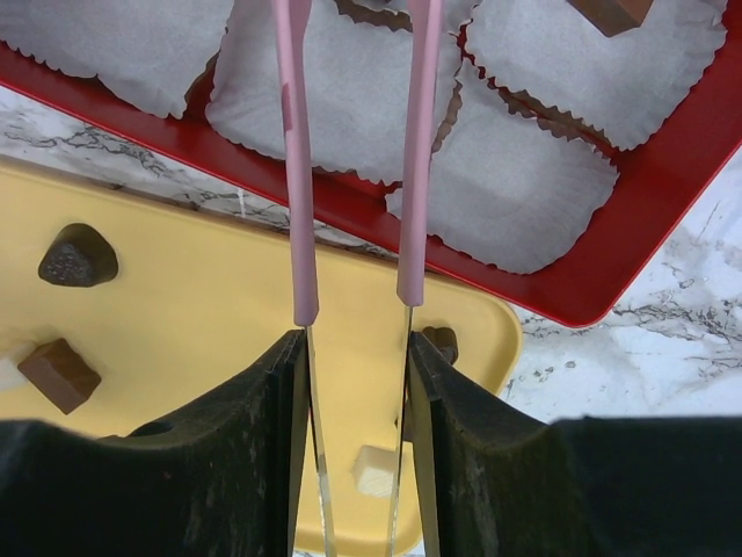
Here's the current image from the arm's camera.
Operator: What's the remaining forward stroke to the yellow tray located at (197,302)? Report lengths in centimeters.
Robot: 6.1
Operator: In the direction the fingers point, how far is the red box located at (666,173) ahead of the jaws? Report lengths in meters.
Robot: 0.055
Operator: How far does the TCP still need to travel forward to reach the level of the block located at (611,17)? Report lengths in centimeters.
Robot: 10.0
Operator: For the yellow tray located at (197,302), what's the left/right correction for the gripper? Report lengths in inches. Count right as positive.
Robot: -3.3
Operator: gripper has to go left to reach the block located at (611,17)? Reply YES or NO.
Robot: NO
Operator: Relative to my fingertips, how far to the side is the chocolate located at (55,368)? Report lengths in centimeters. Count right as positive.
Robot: -15.6
